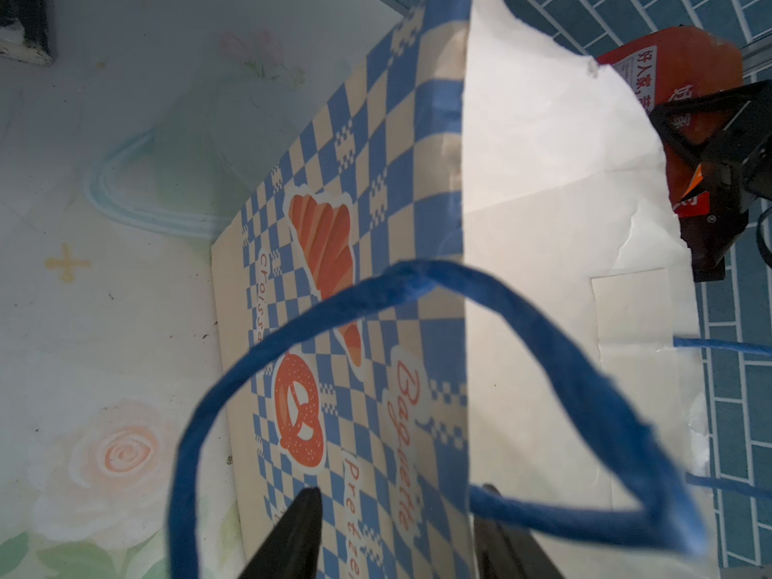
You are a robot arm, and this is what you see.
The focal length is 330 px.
Input: whats the distance gripper tips -> the black book near (3, 7)
A: 115.7 cm B: 34.5 cm C: 63.2 cm
Output: B
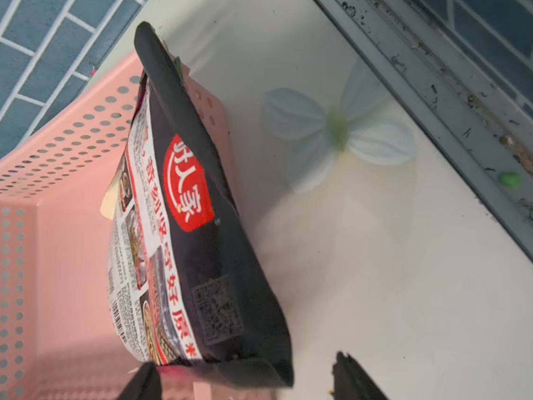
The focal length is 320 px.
Input: whats the distance gripper tips -> the pink slotted basket near (42, 364)
A: 177.0 cm B: 83.4 cm C: 39.3 cm
Output: C
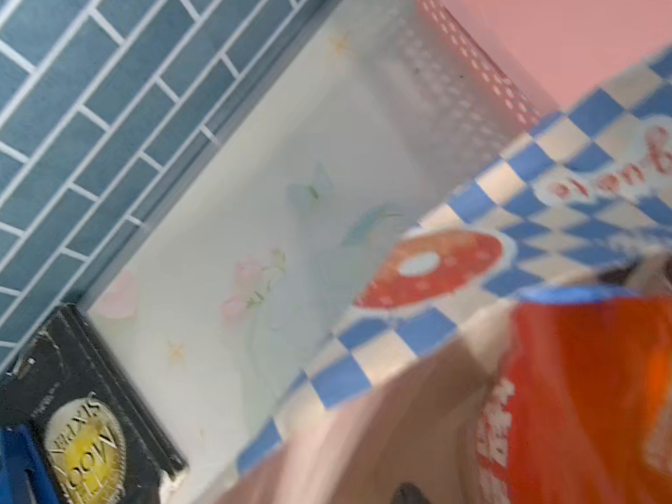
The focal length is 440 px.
Input: whats the distance gripper tips -> the pink basket near (549, 4)
A: 198.1 cm B: 43.4 cm C: 92.8 cm
Output: B
